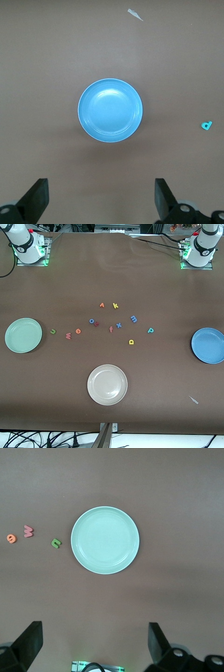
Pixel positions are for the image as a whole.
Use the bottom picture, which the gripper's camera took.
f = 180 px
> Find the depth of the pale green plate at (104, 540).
544 mm
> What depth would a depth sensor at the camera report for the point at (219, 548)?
548 mm
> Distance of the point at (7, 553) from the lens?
563 mm
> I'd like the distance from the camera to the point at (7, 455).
497 mm
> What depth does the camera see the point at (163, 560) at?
559 mm
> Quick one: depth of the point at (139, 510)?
526 mm
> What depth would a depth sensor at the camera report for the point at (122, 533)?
536 mm
